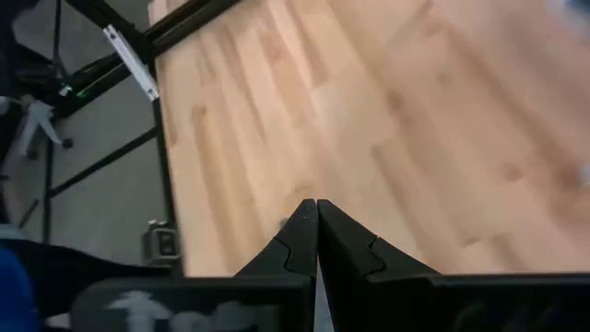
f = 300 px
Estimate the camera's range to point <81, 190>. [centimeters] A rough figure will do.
About 201 cm.

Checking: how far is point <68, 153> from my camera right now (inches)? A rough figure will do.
About 87 in.

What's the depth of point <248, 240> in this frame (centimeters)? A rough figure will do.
About 43 cm.

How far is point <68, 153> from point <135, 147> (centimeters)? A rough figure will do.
About 69 cm.

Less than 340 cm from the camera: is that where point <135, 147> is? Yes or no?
Yes.

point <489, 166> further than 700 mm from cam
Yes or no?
No.

